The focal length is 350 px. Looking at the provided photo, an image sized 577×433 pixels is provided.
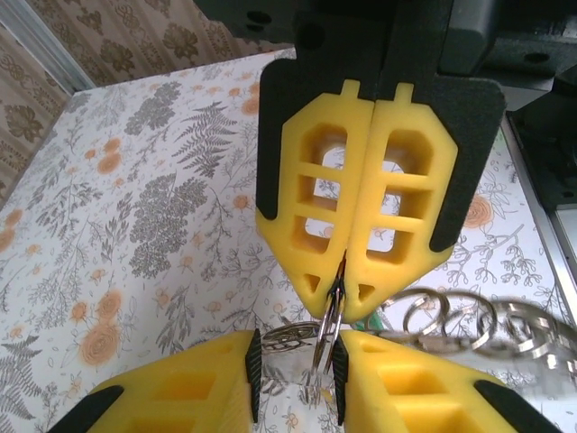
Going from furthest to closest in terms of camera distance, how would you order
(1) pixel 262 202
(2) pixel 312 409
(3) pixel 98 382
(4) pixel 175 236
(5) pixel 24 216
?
(5) pixel 24 216 → (4) pixel 175 236 → (3) pixel 98 382 → (2) pixel 312 409 → (1) pixel 262 202

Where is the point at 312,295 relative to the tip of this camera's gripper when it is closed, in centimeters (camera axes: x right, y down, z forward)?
(0.4, -1.3, 0.4)

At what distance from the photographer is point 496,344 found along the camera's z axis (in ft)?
0.900

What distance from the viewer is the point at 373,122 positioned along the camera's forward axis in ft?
0.252

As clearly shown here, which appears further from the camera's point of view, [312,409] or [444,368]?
[312,409]

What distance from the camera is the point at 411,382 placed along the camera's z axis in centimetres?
7.3

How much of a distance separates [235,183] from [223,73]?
252mm

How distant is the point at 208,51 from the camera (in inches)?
26.06

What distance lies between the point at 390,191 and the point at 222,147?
427 mm

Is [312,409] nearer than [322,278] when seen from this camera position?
No

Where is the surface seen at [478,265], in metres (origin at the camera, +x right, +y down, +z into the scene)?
(0.167, 0.043, 0.311)

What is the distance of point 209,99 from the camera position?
1.828ft

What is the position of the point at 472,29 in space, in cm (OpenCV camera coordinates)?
(3.4, -3.6, 6.6)

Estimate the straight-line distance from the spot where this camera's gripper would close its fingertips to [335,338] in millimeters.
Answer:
11

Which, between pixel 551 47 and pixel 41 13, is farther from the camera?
pixel 41 13

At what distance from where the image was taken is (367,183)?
0.270 feet

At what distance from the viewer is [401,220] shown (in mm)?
84

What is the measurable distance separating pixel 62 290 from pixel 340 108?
0.458m

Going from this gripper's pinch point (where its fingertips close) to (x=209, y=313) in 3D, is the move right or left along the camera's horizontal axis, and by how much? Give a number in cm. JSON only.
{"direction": "left", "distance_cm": 8.4}

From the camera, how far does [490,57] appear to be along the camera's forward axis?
9.8 cm

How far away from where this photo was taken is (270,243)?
94 mm

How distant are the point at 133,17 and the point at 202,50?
0.411 ft

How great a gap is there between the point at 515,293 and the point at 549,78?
24.2 cm

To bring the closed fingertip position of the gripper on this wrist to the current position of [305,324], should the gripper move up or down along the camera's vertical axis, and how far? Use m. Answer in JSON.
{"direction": "down", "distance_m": 0.061}

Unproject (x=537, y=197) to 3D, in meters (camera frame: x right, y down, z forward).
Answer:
(0.236, -0.019, 0.333)

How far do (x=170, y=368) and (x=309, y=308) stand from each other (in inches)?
1.64

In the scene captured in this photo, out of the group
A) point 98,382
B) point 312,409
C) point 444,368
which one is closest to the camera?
point 444,368
